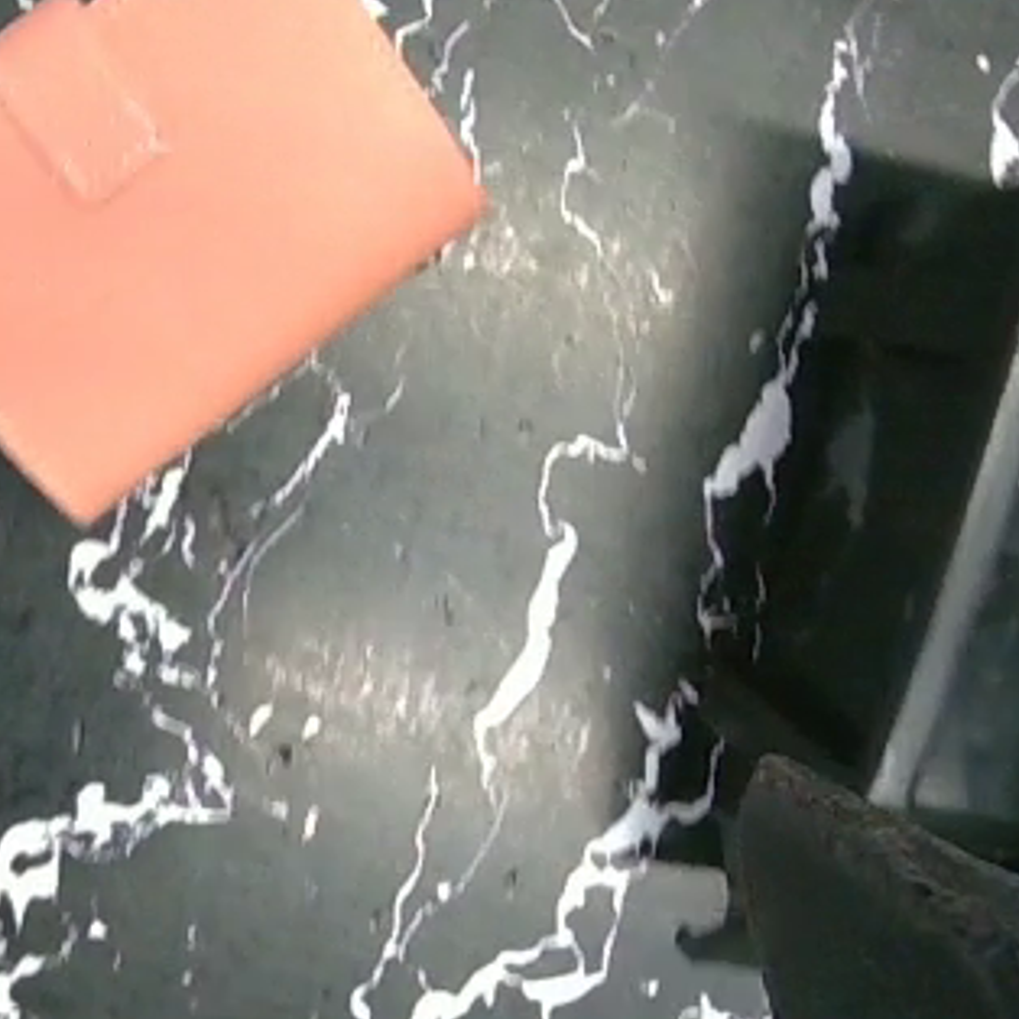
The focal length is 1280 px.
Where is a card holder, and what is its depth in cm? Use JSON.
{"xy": [154, 196], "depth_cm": 23.4}
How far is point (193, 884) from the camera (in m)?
0.300
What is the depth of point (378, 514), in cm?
28.0
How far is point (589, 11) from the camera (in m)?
0.257
